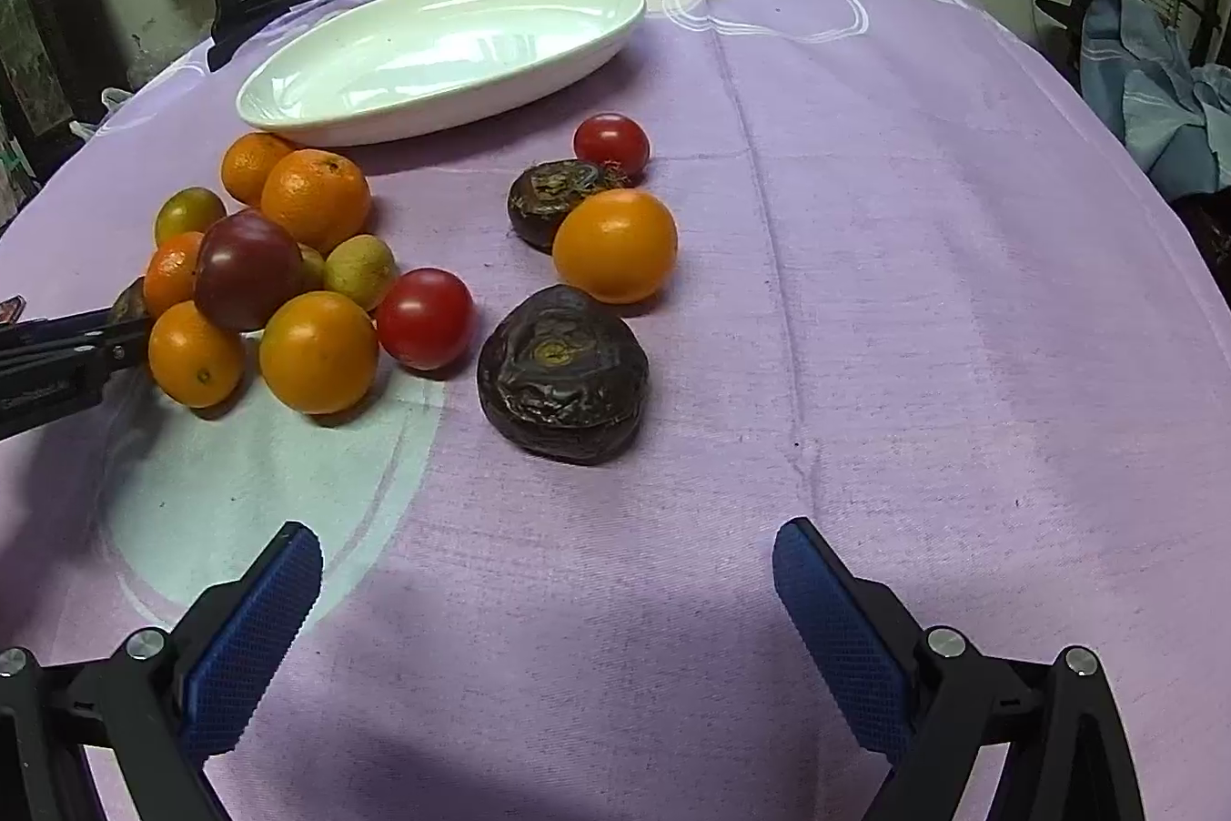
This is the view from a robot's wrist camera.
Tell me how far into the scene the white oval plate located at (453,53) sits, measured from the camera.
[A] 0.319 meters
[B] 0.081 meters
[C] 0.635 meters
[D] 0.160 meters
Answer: A
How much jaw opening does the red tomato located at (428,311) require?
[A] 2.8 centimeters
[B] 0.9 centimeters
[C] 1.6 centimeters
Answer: A
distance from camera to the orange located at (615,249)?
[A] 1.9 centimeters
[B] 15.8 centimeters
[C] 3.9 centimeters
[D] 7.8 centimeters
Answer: B
